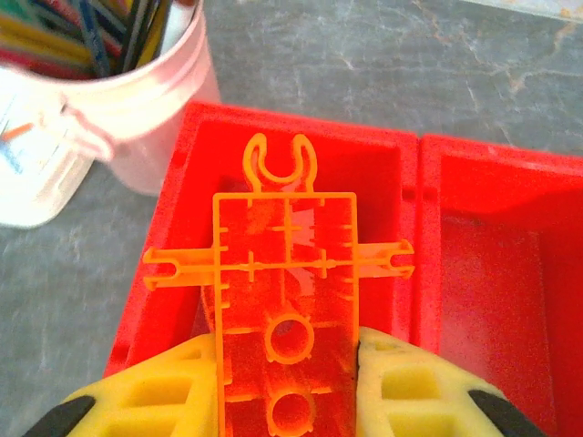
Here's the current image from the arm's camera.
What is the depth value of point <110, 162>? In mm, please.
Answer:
215 millimeters.
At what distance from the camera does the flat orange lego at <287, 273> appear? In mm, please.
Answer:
83 millimeters.
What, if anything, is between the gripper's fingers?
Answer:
The gripper's yellow fingers are around an orange plastic piece with clips on its top and sides.
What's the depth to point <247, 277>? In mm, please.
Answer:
81 millimeters.
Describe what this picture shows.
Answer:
A gripper with yellow fingers holds an orange plastic toy-like piece over a red bin, with a second red bin beside it and a pale cup of pencil-like sticks on a grey surface.
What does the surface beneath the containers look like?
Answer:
It is grey with a mottled, stone-like look and some paler marks.
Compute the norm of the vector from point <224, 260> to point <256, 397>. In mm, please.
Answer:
30 millimeters.
